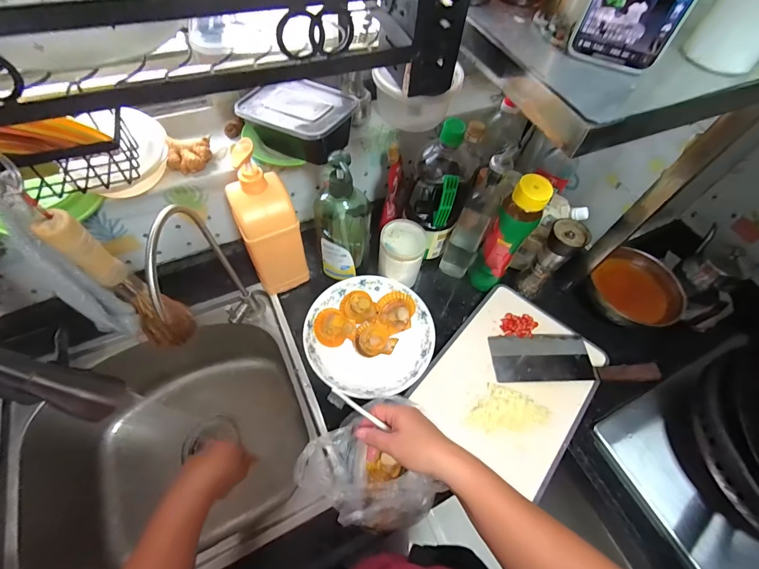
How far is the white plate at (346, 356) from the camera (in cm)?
60.2
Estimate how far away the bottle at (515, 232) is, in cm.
60.8
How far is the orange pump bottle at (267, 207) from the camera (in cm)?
56.4
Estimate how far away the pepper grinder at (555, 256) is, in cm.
62.4
